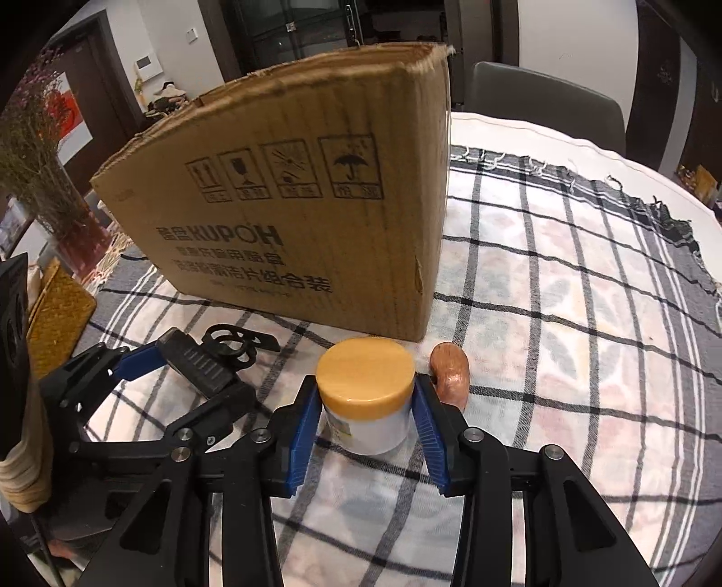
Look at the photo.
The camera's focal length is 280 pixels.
1. In this picture, how far from the camera is the yellow lid at [366, 398]?
9.8 cm
2. Is the point at [179, 410] less than 7 cm away from where the picture was taken? Answer yes or no.
No
3. Depth of the point at [504, 138] minus depth of the point at [422, 221]?
24.0 cm
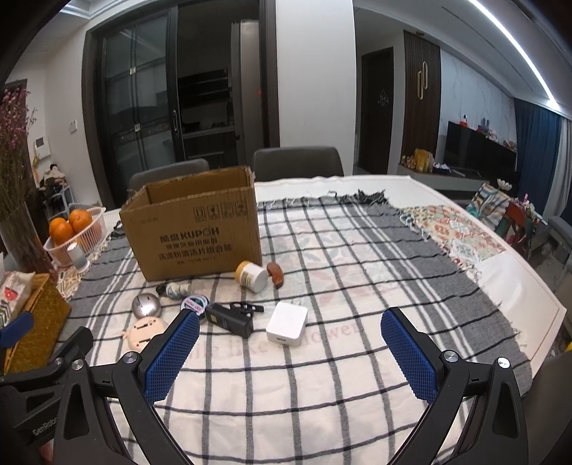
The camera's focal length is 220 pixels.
4. In this picture, how far from the camera is the point at [143, 291]?
34.2 cm
5. Is the tipped yellow-capped jar at [252, 275] less than 15 cm away from where the picture was taken? Answer yes or no.
No
6. Depth of the silver mouse at [146, 305] minus depth of the pink round gadget at [143, 333]?
4.9 cm
